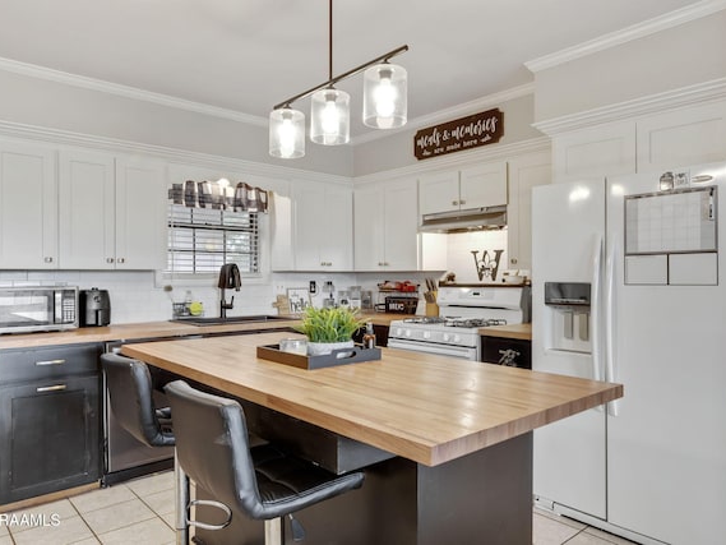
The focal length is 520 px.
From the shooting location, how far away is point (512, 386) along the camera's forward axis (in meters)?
1.70

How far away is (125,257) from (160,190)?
22.1 inches

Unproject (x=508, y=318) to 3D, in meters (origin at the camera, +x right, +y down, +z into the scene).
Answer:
(1.06, 0.33, 3.82)

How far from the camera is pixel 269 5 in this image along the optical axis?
2.64 meters

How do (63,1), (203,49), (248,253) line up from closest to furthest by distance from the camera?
(63,1) < (203,49) < (248,253)

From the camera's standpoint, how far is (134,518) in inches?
111

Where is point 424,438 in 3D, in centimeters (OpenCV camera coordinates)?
(13, 36, 113)

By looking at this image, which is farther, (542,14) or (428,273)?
(428,273)

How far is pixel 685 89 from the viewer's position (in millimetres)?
2730

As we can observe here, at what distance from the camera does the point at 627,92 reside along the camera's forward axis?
3003 millimetres

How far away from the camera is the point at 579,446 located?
9.08 feet

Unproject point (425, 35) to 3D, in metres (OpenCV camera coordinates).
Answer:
(0.36, -1.36, 3.00)

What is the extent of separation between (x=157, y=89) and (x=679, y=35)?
3346 mm

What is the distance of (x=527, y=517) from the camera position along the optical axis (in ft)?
6.01

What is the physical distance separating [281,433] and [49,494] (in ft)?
7.20

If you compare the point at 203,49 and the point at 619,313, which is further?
the point at 203,49

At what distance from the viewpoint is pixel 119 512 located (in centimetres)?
289

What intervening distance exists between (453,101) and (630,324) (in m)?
2.30

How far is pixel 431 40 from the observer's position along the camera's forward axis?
10.1ft

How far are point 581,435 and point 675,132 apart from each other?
1.68 metres

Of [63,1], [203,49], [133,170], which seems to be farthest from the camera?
[133,170]

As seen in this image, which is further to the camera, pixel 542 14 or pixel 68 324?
pixel 68 324

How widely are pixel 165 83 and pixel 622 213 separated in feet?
10.1
